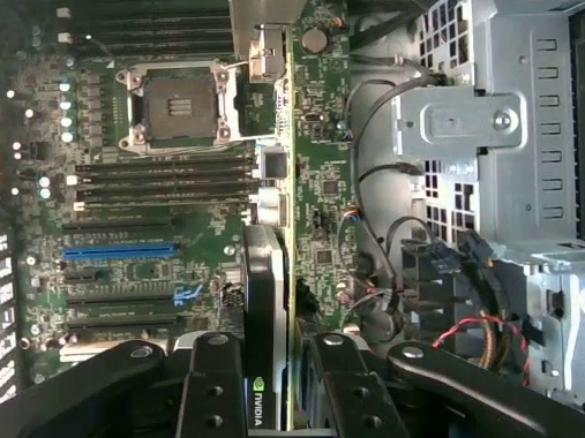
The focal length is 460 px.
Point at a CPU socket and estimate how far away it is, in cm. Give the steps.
Position in the image: (180, 102)
Edge pixels: (127, 109), (234, 104)
Size in the image = sqrt((234 - 127)^2 + (109 - 104)^2) = 107 px
Actual size ≈ 8.7 cm
Depth = focal length * actual size / size in the image = 460 * 8.7 / 107 = 37.4 cm
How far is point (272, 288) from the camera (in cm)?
13.1
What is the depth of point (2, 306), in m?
0.354
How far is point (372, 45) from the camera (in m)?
0.398
